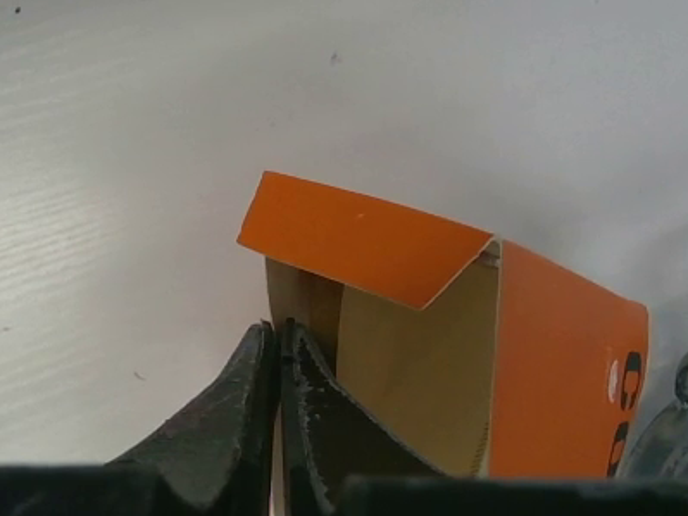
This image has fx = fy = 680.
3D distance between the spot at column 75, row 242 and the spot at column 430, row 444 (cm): 12
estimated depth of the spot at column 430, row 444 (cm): 14
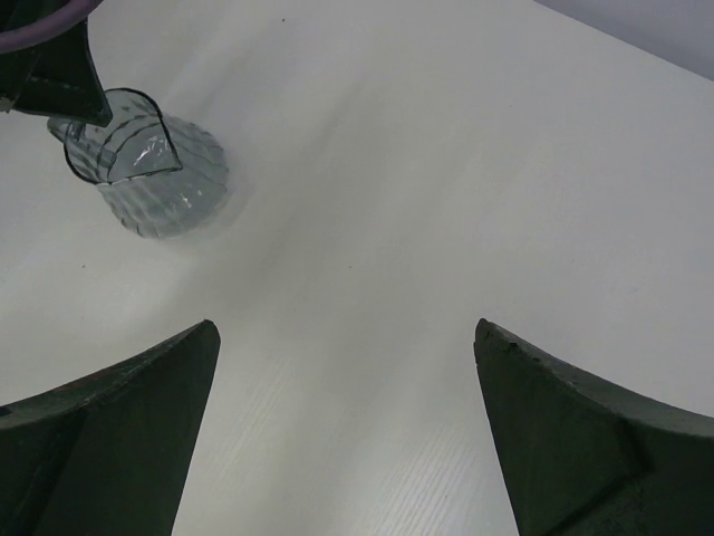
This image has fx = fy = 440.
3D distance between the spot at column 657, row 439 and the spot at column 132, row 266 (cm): 42
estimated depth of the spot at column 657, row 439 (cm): 6
